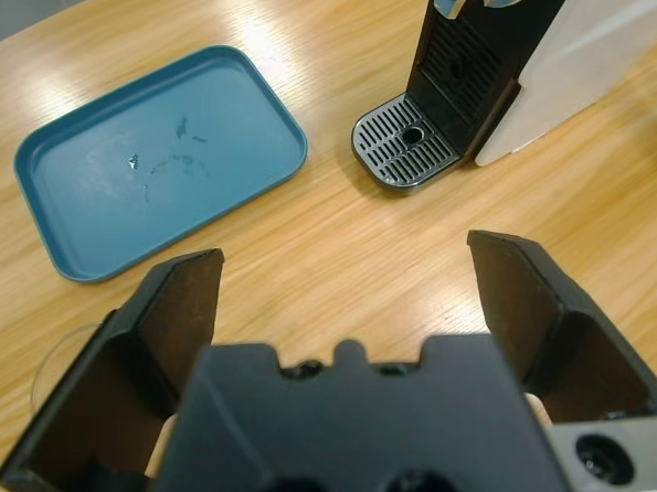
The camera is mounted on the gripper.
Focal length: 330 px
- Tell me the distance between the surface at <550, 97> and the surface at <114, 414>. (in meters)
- 0.320 m.
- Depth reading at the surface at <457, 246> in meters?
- 0.288 m.
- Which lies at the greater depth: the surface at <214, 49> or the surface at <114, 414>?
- The surface at <214, 49>.
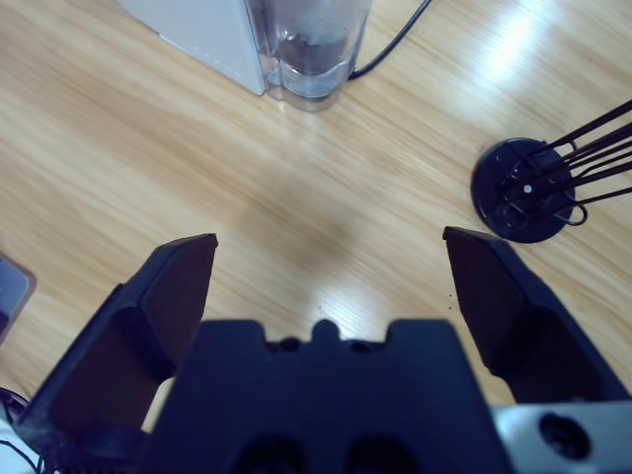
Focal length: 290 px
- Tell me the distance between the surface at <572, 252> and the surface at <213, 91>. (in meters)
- 0.412 m.
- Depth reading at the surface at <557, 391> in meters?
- 0.066 m.
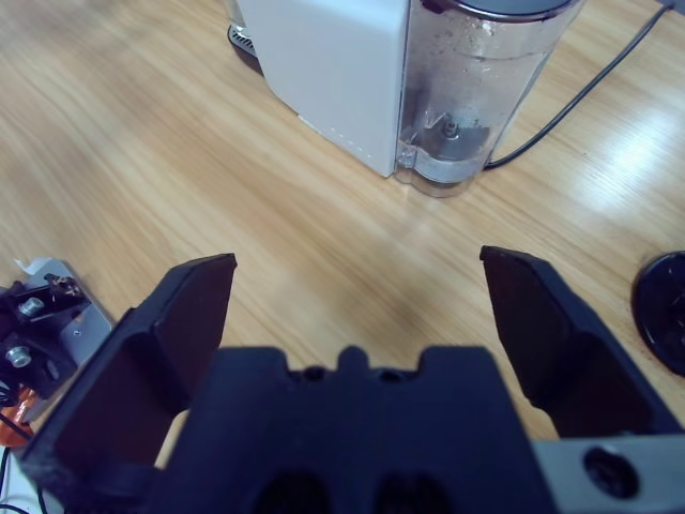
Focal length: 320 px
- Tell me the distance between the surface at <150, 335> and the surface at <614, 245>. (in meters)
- 0.348 m.
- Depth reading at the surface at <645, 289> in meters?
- 0.258 m.
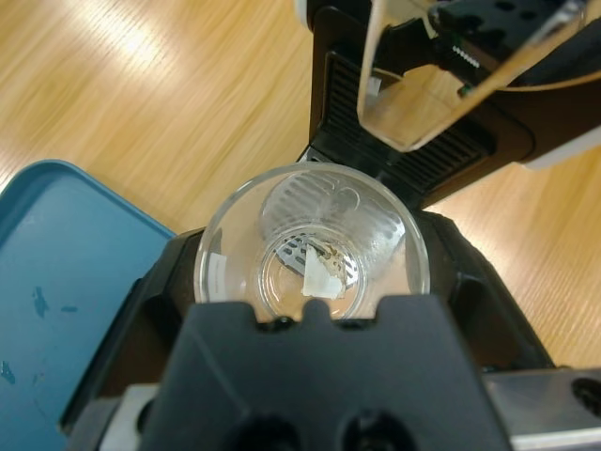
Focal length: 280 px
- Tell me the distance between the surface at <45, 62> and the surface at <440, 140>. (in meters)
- 0.299 m.
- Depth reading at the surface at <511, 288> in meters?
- 0.205 m.
